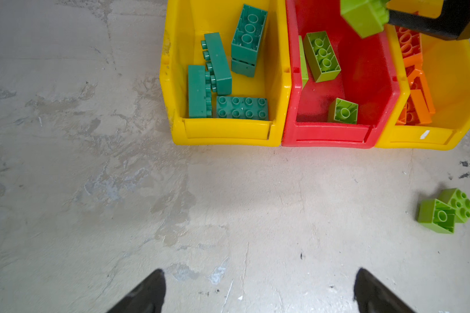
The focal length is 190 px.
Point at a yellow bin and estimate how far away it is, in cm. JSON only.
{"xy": [194, 17], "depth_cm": 25.1}
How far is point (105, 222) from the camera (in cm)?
20.8
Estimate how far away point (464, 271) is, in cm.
25.7
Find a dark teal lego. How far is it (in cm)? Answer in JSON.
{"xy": [250, 108], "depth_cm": 24.0}
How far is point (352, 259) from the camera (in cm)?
23.8
